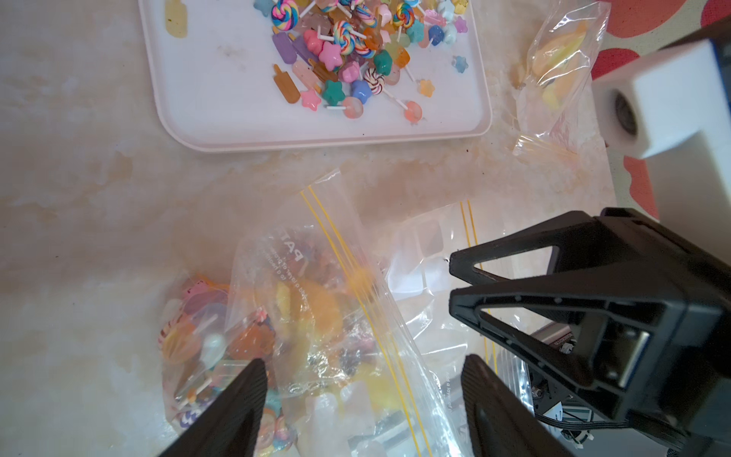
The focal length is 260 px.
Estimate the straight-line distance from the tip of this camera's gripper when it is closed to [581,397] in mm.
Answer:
110

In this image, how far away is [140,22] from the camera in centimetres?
21.3

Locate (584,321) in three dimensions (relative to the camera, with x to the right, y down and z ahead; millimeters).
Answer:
(108, 44, 123)

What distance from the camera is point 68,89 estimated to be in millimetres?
192

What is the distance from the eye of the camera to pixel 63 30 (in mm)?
194

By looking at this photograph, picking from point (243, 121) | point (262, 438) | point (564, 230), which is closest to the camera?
point (564, 230)

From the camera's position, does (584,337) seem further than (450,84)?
No

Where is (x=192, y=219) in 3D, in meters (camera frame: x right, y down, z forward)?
(-0.143, -0.004, 0.217)

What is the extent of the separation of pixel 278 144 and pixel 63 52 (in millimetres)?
163

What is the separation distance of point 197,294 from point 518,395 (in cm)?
29.1

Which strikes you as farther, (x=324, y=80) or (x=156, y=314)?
(x=324, y=80)

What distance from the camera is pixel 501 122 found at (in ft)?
1.252

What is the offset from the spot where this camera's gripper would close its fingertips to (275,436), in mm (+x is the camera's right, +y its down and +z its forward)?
(-60, 90, 85)

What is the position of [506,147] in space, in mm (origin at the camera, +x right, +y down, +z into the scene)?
(218, -106, 381)

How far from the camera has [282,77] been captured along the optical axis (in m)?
0.253

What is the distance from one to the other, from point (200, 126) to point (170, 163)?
0.126ft

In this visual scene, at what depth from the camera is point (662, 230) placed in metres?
0.131

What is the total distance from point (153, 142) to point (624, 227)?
1.068 feet

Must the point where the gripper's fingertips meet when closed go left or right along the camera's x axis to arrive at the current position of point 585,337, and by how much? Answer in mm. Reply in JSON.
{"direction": "right", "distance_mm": 108}

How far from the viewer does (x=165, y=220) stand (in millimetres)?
210

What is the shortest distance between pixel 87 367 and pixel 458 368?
0.306 metres

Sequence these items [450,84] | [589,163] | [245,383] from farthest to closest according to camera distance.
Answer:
[589,163] → [450,84] → [245,383]

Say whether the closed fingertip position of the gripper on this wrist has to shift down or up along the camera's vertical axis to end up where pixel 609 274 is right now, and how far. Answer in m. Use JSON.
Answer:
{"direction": "up", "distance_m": 0.029}

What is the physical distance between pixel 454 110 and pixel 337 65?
0.169 meters

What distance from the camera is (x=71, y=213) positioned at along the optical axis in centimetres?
18.8

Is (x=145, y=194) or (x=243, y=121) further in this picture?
(x=243, y=121)

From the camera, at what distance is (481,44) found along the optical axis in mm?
379
